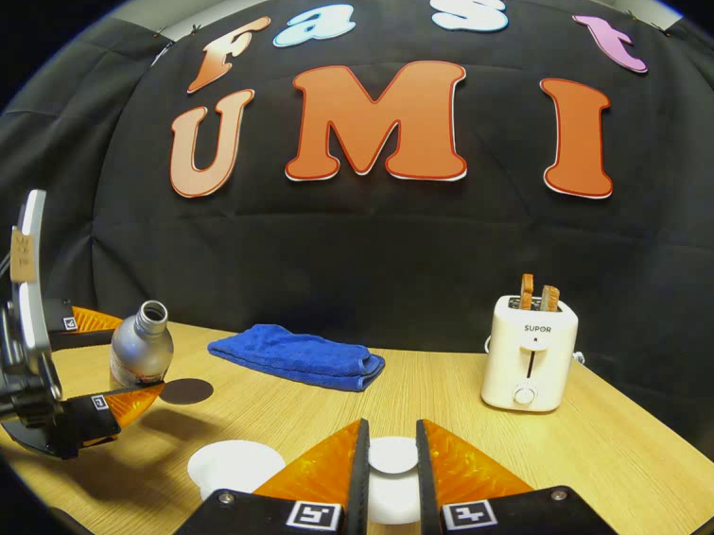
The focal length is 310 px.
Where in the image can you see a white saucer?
(235, 469)

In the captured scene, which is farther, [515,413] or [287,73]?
[287,73]

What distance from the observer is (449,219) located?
50.4 centimetres

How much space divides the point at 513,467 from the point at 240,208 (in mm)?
689

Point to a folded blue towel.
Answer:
(297,356)

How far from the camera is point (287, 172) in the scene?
565mm

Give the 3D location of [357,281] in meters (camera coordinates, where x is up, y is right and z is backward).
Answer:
(-0.030, 0.000, -0.581)

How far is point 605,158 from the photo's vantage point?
362 millimetres

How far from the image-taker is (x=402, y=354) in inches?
23.22

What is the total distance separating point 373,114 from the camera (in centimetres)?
49.8

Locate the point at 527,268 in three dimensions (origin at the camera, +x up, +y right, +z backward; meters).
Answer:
(0.002, 0.304, -0.475)

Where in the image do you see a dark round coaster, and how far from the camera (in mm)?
(186, 389), 399 mm

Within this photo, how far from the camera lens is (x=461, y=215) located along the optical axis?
0.496 metres

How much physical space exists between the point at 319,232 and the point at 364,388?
33.4 cm

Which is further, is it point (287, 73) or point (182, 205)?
point (182, 205)

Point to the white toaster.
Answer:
(530, 352)

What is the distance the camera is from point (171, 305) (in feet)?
2.427

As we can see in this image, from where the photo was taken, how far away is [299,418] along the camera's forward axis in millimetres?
354

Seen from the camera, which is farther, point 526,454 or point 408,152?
point 408,152

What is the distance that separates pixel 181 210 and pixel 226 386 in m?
0.509

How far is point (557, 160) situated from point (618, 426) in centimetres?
48.6
